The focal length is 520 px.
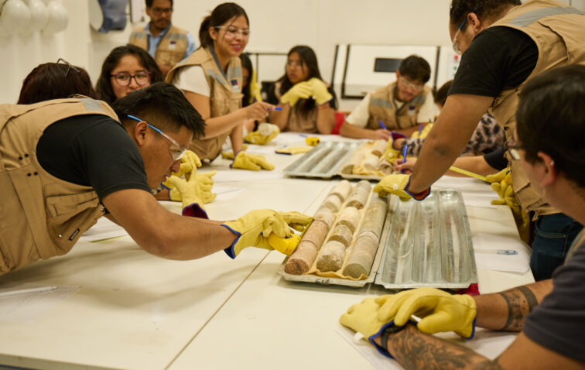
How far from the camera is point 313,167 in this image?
3119mm

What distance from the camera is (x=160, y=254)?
1.39m

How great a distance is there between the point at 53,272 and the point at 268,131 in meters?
2.52

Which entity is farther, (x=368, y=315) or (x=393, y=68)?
(x=393, y=68)

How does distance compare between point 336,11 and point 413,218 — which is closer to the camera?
point 413,218

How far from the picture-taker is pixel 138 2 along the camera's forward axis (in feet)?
17.1

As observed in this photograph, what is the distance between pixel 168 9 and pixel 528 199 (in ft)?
11.4

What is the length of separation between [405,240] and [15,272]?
4.36ft

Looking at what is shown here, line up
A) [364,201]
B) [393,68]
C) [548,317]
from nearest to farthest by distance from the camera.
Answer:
[548,317] < [364,201] < [393,68]

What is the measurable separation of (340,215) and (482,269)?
60 cm

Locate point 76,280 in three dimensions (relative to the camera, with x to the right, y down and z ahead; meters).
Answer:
(-0.68, 0.30, 1.62)

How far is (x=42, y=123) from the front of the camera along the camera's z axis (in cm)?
141

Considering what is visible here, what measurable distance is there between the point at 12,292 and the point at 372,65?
4476 millimetres

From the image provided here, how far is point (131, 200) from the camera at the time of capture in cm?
130

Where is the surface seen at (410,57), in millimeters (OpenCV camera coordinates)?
(869, -937, 3799)

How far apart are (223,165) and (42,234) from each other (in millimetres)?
1930

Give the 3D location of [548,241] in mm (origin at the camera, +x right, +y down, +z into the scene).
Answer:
(854, 187, 1723)

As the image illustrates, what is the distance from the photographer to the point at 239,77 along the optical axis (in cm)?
334

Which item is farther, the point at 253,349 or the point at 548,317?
the point at 253,349

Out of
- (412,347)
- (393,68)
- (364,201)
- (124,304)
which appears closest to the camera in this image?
(412,347)

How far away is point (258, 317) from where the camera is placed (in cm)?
138

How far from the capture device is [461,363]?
1042 mm

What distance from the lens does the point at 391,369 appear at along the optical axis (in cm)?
114
